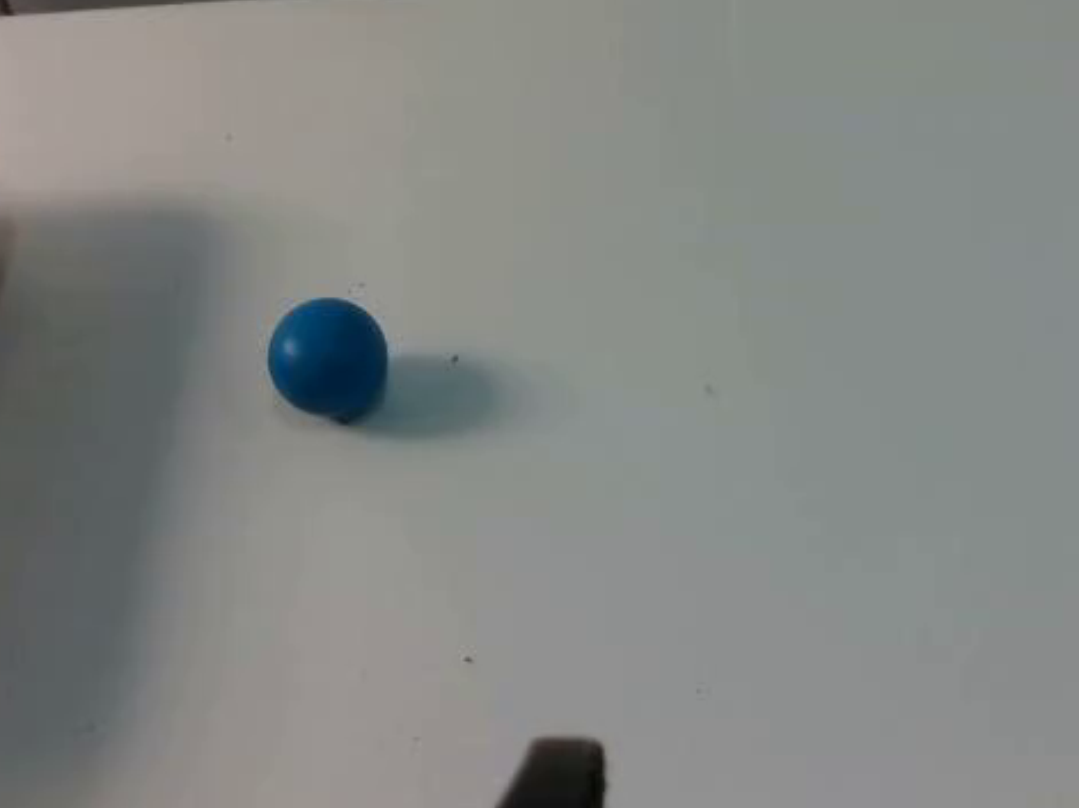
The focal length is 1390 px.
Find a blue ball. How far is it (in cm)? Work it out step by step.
Location: (326, 351)
Edge pixels: (269, 359), (386, 359)
Size in pixels = 386 − 269 = 117 px
True size ≈ 4.0 cm
Distance from the camera = focal length × true size / size in pixels = 1390 × 4.0 / 117 = 47.5 cm
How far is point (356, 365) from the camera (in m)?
0.496
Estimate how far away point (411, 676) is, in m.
0.447
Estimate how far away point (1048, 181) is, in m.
0.602
